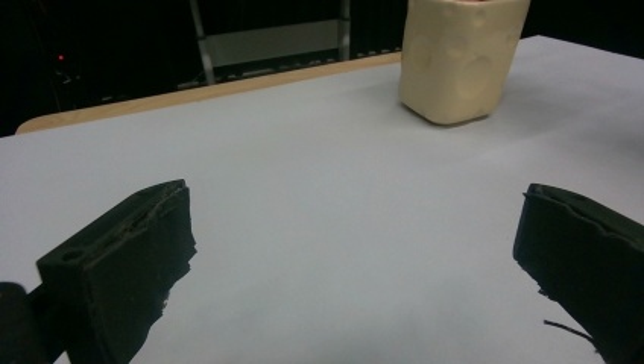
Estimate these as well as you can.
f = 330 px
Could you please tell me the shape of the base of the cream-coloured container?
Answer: Squarish with rounded corners
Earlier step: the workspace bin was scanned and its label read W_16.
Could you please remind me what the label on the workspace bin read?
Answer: W_16
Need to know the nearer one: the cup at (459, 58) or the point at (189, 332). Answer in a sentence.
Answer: That would be the point at (189, 332).
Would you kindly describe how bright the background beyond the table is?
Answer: Very dark
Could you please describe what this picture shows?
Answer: Two dark gripper fingers with ragged edges reach over a white tabletop, with a cream-coloured container standing near the far edge and a dark background beyond.
